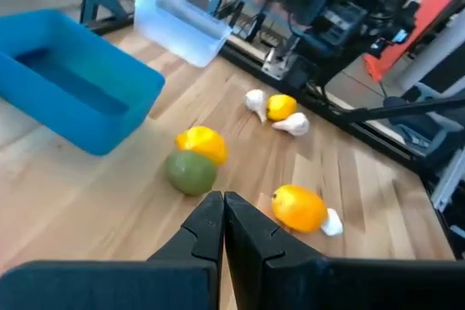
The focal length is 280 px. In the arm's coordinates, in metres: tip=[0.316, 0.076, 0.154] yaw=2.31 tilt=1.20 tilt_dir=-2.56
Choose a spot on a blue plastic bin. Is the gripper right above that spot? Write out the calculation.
Blue plastic bin: pixel (52, 67)
Spot straight below the gripper: below the picture
Gap right in the picture: about -0.168 m
Gap up in the picture: about 0.299 m
Picture right, in the arm's axes = (cos(yaw), sin(yaw)) = (cos(2.31), sin(2.31)) = (-0.674, 0.739)
Picture up, in the arm's axes = (-sin(yaw), cos(yaw)) = (-0.739, -0.674)
Move = gap right * picture right + gap up * picture up = -0.168 * (-0.674, 0.739) + 0.299 * (-0.739, -0.674) = (-0.108, -0.326) m
New position = tip + move = (0.316, 0.076) + (-0.108, -0.326) = (0.208, -0.250) m
Distance to move = sqrt((-0.108)^2 + (-0.326)^2) = 0.343 m
Lined up (within 0.02 m)? 0.343 >= 0.02, so no
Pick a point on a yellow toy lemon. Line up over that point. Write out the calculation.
Yellow toy lemon: pixel (201, 140)
Spot straight below the gripper: below the picture
Gap right in the picture: about 0.041 m
Gap up in the picture: about 0.197 m
Picture right, in the arm's axes = (cos(yaw), sin(yaw)) = (cos(2.31), sin(2.31)) = (-0.674, 0.739)
Picture up, in the arm's axes = (-sin(yaw), cos(yaw)) = (-0.739, -0.674)
Move = gap right * picture right + gap up * picture up = 0.041 * (-0.674, 0.739) + 0.197 * (-0.739, -0.674) = (-0.173, -0.102) m
New position = tip + move = (0.316, 0.076) + (-0.173, -0.102) = (0.143, -0.026) m
Distance to move = sqrt((-0.173)^2 + (-0.102)^2) = 0.201 m
Already lined up (within 0.02 m)? 0.201 >= 0.02, so no
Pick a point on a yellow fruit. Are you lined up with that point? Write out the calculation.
Yellow fruit: pixel (281, 103)
Spot straight below the gripper: below the picture
Gap right in the picture: about 0.203 m
Gap up in the picture: about 0.380 m
Picture right, in the arm's axes = (cos(yaw), sin(yaw)) = (cos(2.31), sin(2.31)) = (-0.674, 0.739)
Picture up, in the arm's axes = (-sin(yaw), cos(yaw)) = (-0.739, -0.674)
Move = gap right * picture right + gap up * picture up = 0.203 * (-0.674, 0.739) + 0.380 * (-0.739, -0.674) = (-0.418, -0.106) m
New position = tip + move = (0.316, 0.076) + (-0.418, -0.106) = (-0.102, -0.030) m
Distance to move = sqrt((-0.418)^2 + (-0.106)^2) = 0.431 m
Lined up (within 0.02 m)? 0.431 >= 0.02, so no
